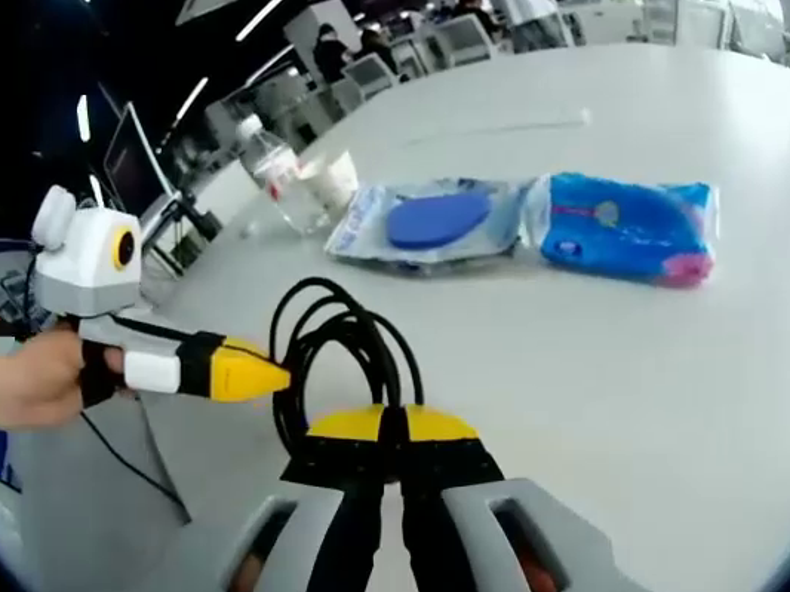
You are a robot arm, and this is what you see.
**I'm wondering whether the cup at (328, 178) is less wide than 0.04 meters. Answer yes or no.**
no

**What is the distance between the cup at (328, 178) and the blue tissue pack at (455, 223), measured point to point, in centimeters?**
15.4 centimeters

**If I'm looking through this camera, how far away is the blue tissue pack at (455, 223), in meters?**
0.270 meters

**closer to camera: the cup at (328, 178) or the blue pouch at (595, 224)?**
the blue pouch

